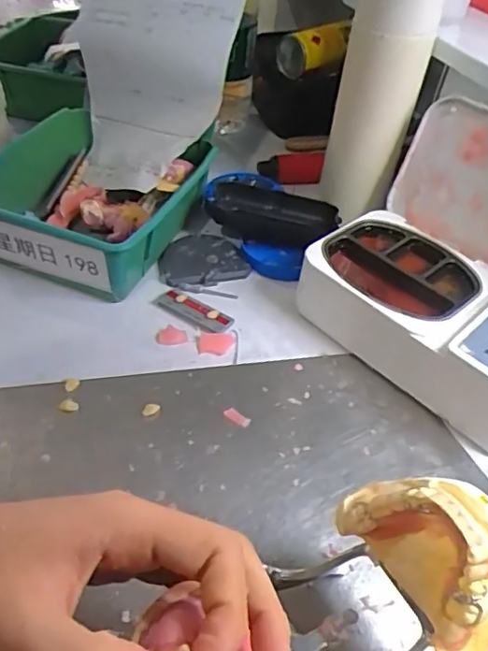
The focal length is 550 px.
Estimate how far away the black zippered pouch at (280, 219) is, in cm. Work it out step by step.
Opposite edges: (205, 203), (335, 230)
Physical size ≈ 12.1 cm
Size in the image = √((335 - 205)² + (230 - 203)²) = 133 px
Distance from the camera = focal length × physical size / size in the image = 550 × 12.1 / 133 = 50.0 cm
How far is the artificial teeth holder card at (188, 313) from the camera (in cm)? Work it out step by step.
Opposite edges: (160, 294), (228, 329)
Physical size ≈ 5.9 cm
Size in the image = √((228 - 160)² + (329 - 294)²) = 76 px
Distance from the camera = focal length × physical size / size in the image = 550 × 5.9 / 76 = 42.7 cm
